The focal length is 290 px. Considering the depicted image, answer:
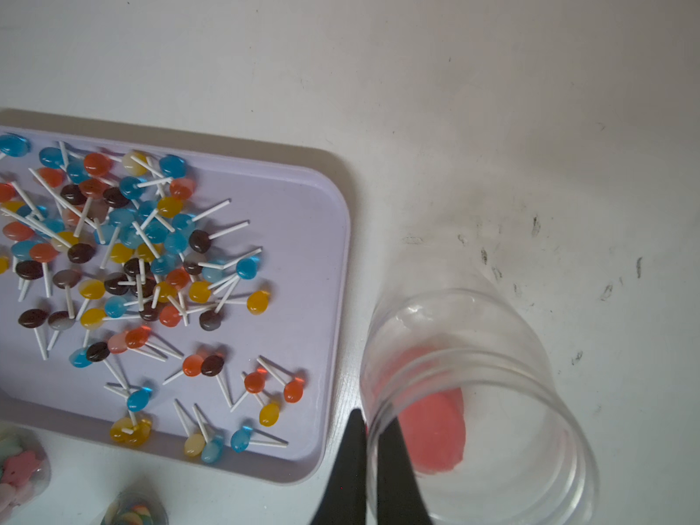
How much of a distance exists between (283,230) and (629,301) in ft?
0.79

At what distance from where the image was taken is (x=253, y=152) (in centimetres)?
21.0

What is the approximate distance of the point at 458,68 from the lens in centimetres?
18.5

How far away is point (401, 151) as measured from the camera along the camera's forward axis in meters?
0.20

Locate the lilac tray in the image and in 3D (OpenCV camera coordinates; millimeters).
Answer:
(292, 228), at (-40, -23, 213)

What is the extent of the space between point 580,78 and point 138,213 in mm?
312

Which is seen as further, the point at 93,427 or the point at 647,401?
the point at 93,427

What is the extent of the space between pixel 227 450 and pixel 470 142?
286mm

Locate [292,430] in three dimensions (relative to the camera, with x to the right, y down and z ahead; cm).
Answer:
(-4.4, 12.3, 23.6)

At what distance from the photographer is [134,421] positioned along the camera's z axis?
25.1 cm

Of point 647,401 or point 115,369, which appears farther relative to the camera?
point 115,369

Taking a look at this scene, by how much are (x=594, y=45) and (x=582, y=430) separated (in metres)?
0.24

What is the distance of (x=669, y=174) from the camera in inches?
6.88

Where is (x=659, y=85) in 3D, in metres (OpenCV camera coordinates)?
(0.191, -0.102, 0.169)

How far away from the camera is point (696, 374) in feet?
0.61

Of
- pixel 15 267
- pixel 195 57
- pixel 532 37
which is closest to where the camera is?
pixel 532 37

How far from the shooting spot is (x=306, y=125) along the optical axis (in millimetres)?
204

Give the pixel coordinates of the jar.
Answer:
[478,399]

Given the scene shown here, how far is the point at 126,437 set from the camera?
24.8 cm
